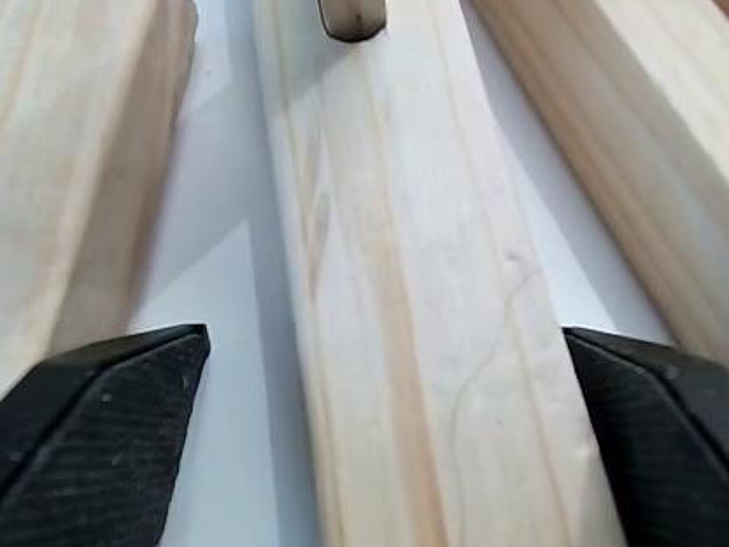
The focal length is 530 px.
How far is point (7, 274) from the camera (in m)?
0.09
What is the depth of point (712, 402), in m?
0.06
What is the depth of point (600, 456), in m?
0.07
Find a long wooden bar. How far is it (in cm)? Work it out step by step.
Pixel: (417, 337)
Opposite edges: (292, 286), (535, 253)
Span in the image = √((535 − 292)² + (286 − 253)²) = 245 px
Actual span ≈ 3.7 cm
Depth = focal length × actual span ÷ span in the image = 530 × 3.7 ÷ 245 = 8.0 cm
